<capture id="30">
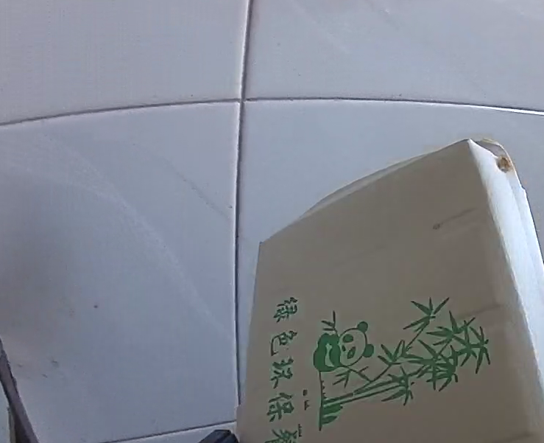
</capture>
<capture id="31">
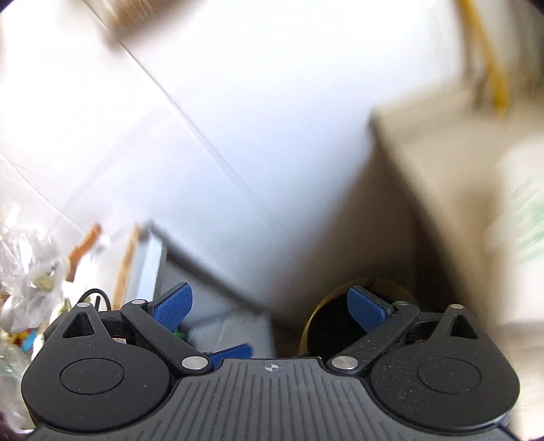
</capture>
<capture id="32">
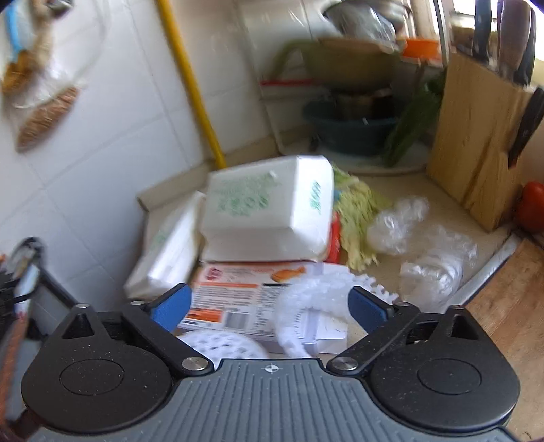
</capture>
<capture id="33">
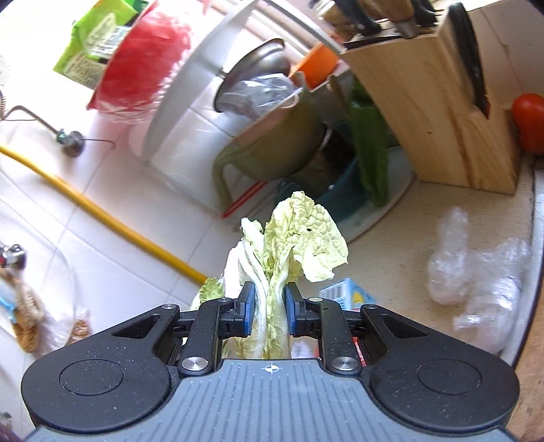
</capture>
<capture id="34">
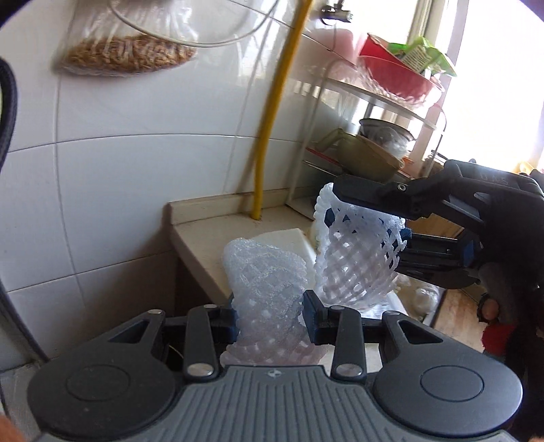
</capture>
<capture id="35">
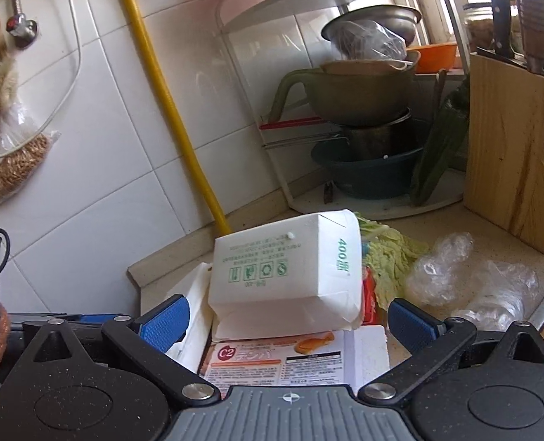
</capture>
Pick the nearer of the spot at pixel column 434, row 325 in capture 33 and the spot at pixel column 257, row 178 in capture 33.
spot at pixel column 434, row 325 in capture 33
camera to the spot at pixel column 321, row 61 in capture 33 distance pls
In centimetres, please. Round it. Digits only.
37
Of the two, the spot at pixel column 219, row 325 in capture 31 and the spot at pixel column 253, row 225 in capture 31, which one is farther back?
spot at pixel column 219, row 325 in capture 31
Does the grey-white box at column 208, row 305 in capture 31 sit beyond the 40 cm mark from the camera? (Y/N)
Y
